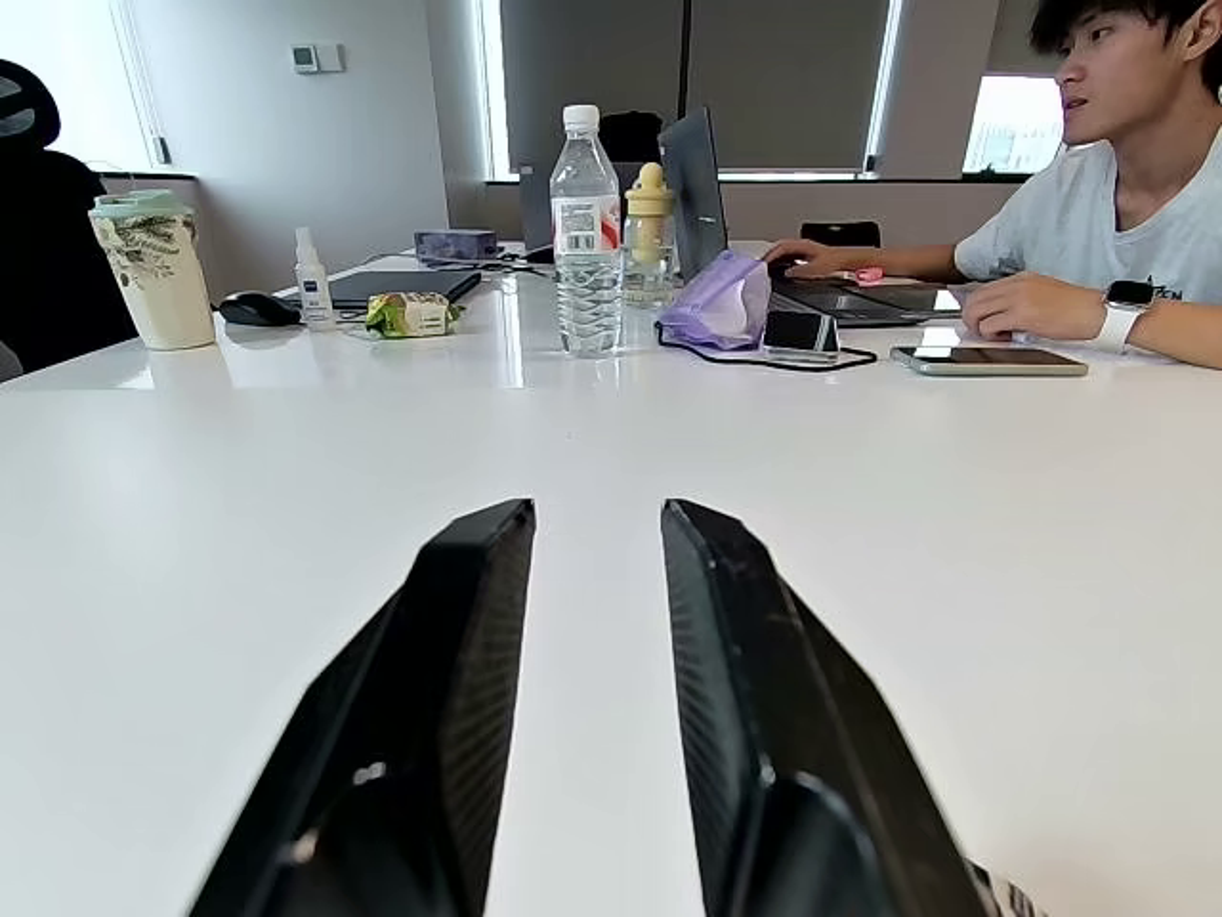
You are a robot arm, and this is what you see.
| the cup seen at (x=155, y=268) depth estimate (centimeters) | 57 |
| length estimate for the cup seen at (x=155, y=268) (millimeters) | 156 |
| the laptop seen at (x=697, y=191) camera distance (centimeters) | 77 |
